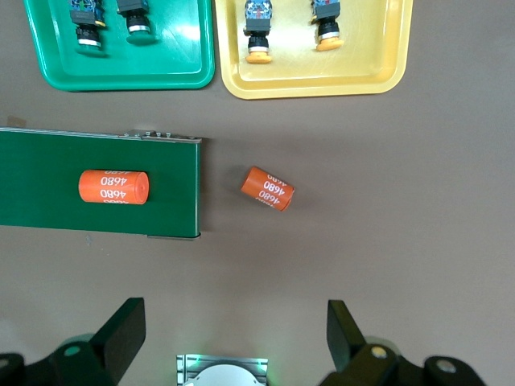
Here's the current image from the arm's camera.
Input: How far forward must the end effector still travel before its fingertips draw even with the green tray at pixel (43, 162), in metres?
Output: roughly 0.298 metres
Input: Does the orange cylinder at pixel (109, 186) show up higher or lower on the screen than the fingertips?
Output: higher
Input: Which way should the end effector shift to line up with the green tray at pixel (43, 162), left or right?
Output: left
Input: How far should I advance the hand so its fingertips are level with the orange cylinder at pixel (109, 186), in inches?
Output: roughly 10.9 inches
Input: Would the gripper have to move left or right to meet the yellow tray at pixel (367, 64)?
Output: right
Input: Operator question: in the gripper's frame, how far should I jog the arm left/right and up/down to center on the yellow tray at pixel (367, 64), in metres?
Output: right: 0.177 metres, then up: 0.219 metres
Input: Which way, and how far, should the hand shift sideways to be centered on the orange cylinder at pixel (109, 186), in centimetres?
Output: left: 19.5 centimetres
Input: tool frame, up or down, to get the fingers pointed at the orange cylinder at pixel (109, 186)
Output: up
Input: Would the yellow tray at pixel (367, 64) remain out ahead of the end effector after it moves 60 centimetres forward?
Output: nope
